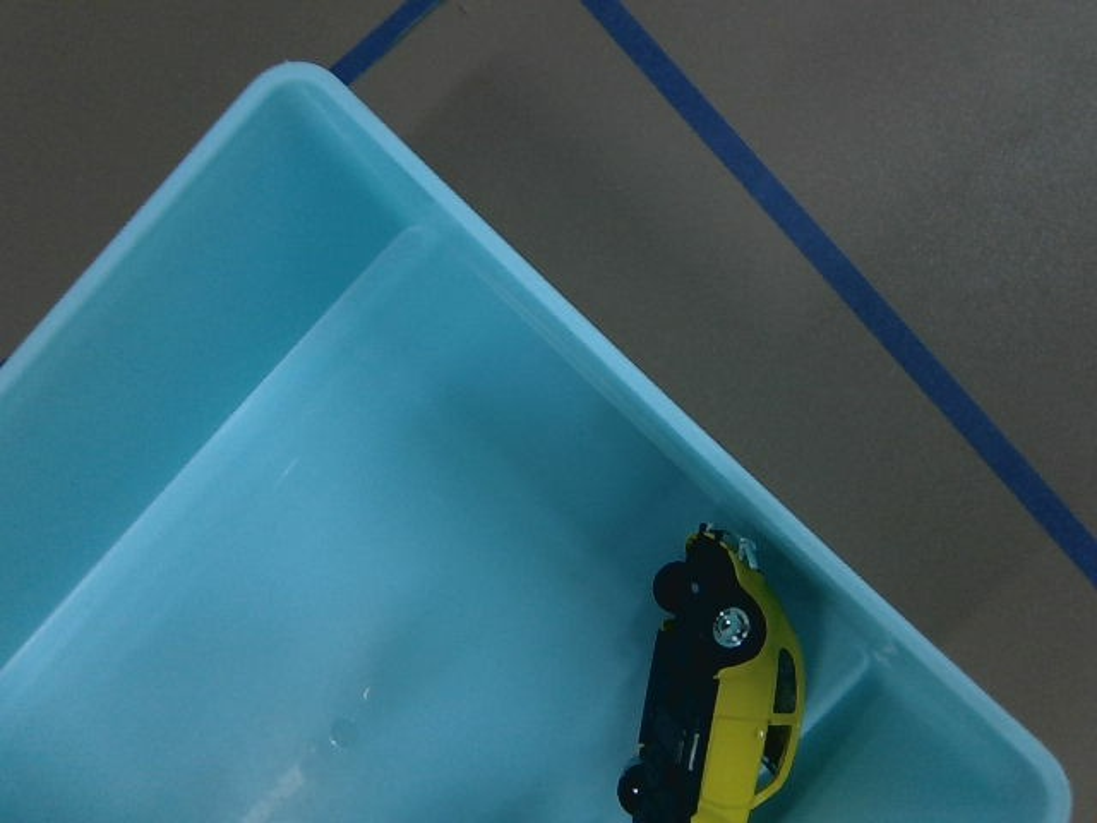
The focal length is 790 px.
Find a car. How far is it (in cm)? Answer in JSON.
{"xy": [722, 724], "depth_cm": 22.1}
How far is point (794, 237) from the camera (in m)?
0.273
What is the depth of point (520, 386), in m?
0.279
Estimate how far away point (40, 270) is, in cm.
30.6
